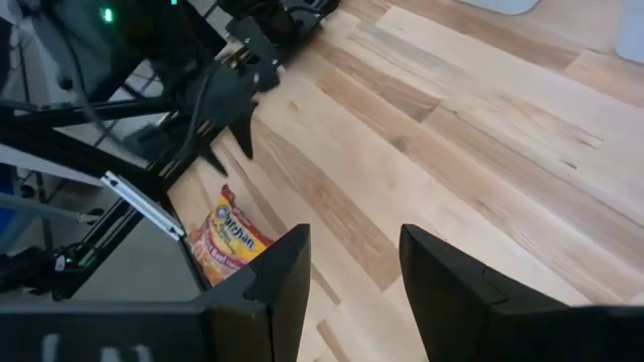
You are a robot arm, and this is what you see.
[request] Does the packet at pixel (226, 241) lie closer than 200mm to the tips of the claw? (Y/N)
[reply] N
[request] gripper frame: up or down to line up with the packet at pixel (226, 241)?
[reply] down
